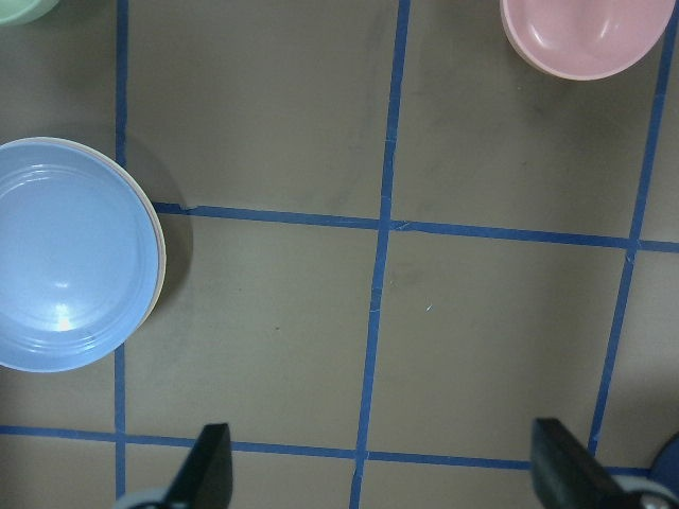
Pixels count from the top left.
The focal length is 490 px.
<question>Given the gripper's current pointing direction, how far ahead of the fingertips is the light blue plate at (83, 248)?</question>
<answer>295 mm</answer>
<question>On which side, left or right, of the fingers is the light blue plate at (83, 248)?</question>
<answer>left</answer>
<question>What is the up/down distance the TCP must travel in the tool frame to align with the light blue plate at (83, 248)?</question>
<answer>up by 31 mm</answer>
